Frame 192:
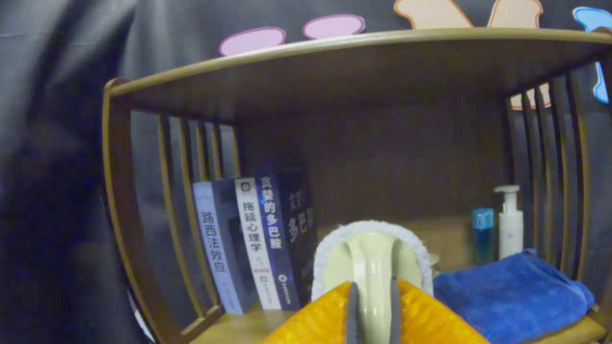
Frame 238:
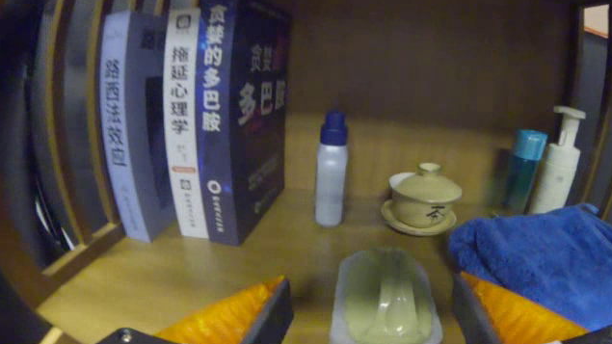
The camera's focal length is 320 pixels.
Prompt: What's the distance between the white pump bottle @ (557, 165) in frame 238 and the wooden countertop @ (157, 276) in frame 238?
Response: 44.8 centimetres.

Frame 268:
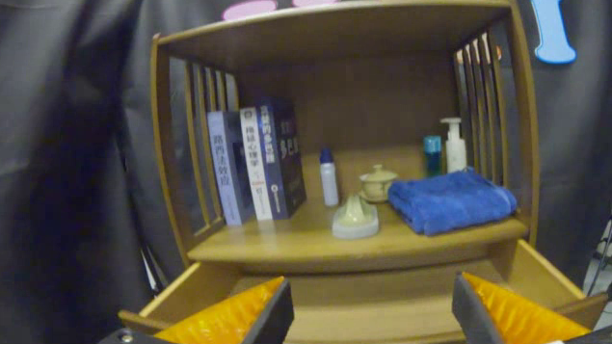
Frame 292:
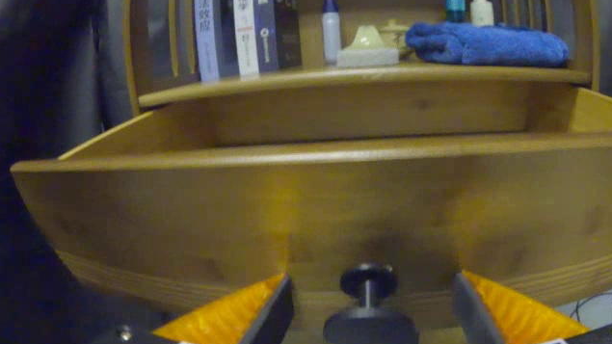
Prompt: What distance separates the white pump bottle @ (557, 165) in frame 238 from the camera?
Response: 28.6 centimetres.

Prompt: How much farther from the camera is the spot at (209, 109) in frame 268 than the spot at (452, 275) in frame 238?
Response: 36.4 centimetres.

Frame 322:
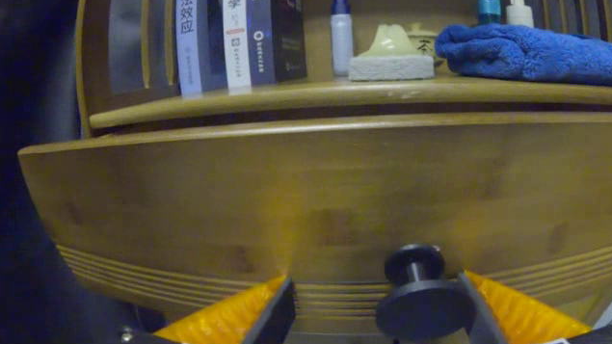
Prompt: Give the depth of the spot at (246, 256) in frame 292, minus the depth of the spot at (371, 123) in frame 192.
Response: -42.8 centimetres.

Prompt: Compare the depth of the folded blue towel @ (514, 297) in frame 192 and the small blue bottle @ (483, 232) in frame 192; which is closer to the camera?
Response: The folded blue towel.

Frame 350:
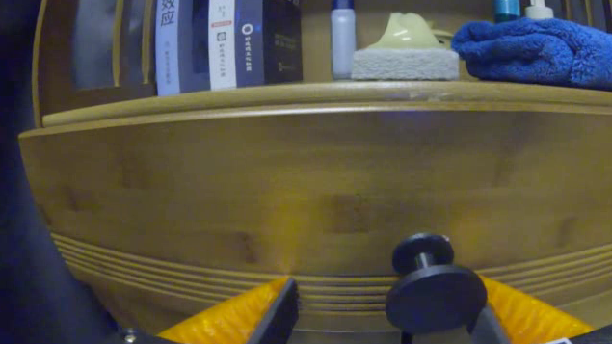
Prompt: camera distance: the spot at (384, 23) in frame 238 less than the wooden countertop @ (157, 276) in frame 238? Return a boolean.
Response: False

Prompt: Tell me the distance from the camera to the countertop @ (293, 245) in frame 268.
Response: 48.3 centimetres.

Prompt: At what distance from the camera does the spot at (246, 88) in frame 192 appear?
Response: 35.6 centimetres.

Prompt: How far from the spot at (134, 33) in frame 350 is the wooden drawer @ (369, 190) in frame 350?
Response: 32.1 centimetres.

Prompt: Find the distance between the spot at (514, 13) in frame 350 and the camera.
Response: 30.4 centimetres.

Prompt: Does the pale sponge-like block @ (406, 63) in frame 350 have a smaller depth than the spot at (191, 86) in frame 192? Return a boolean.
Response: True

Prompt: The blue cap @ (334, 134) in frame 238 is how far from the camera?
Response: 31.2 centimetres.

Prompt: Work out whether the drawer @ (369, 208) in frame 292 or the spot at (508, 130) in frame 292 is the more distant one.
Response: The spot at (508, 130) in frame 292.

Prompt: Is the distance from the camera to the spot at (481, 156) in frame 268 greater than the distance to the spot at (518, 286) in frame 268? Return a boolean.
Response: True

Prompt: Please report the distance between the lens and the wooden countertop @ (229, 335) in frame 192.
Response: 39.9 centimetres.

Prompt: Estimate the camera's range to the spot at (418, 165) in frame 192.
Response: 56.2 centimetres.

